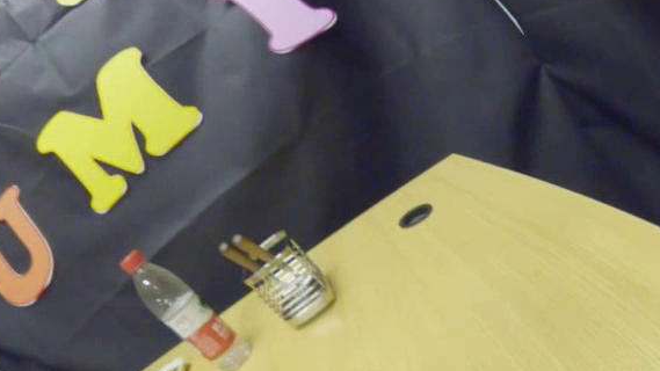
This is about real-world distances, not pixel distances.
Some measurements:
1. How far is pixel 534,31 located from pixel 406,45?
29.6 cm
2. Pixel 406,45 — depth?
78.6 cm
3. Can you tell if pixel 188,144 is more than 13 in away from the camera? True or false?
true
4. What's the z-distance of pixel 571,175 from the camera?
79.7 cm
